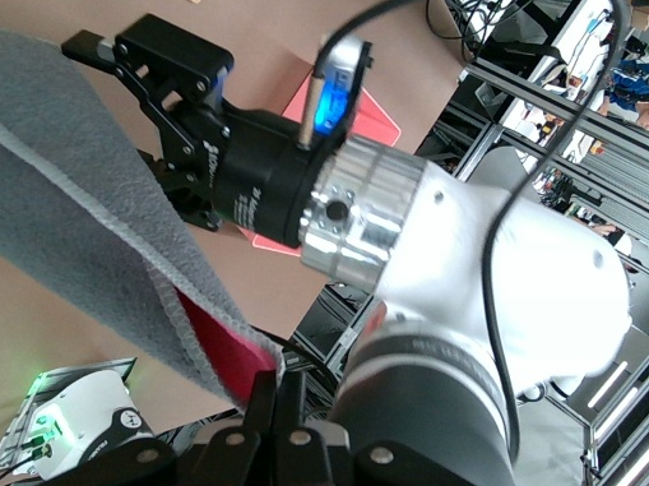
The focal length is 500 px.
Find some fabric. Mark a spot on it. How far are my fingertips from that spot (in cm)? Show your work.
Where the fingertips would meet: pixel (279, 400), depth ~ 16.4 cm
Fabric: pixel (15, 151), depth ~ 20.4 cm
Forward = object depth - fingertip depth = 20.4 - 16.4 = 4.0 cm
Right of the fingertips ~ -11.2 cm
Down from the fingertips ~ -8.8 cm
Total distance = sqrt(forward**2 + right**2 + down**2) = sqrt(4.0**2 + (-11.2)**2 + (-8.8)**2) = 14.8 cm
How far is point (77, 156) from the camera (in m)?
0.21
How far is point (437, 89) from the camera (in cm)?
127.0
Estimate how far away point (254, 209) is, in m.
0.32
